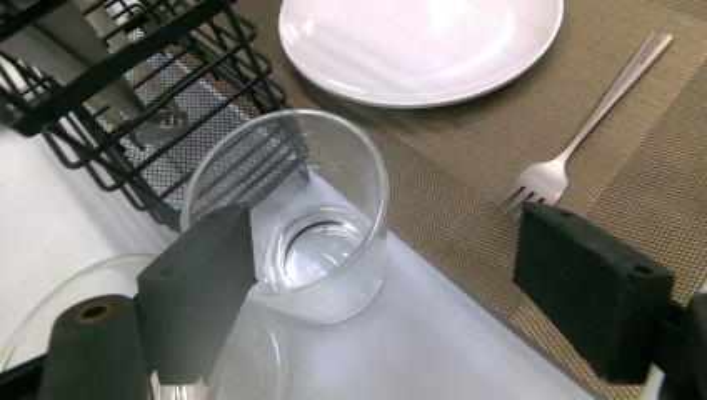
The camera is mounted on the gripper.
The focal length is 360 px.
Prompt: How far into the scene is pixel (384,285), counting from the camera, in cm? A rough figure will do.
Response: Around 19 cm

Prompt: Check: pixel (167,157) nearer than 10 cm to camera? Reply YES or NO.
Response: NO

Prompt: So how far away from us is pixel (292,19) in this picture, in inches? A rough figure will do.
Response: Around 11 in

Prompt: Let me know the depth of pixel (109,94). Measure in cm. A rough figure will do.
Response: Around 14 cm

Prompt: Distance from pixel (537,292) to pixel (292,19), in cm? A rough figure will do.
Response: Around 26 cm

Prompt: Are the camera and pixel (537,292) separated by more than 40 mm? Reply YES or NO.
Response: YES

